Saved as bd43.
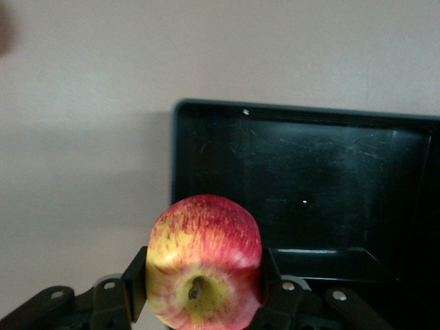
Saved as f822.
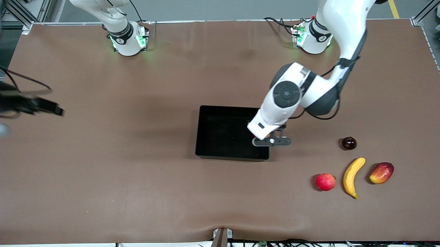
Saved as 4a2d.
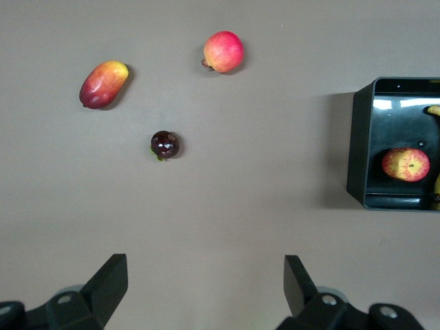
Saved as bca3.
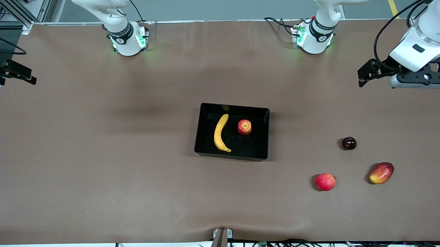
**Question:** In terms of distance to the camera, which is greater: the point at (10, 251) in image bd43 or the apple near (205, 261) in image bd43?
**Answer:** point at (10, 251) in image bd43

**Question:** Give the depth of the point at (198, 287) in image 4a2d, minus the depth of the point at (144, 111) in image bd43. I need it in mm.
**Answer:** 315

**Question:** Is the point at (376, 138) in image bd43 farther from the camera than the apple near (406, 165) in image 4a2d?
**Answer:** no

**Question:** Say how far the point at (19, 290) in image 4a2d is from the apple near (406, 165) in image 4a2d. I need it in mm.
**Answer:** 946

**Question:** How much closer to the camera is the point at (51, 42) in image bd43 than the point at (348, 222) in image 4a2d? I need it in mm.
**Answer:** 290

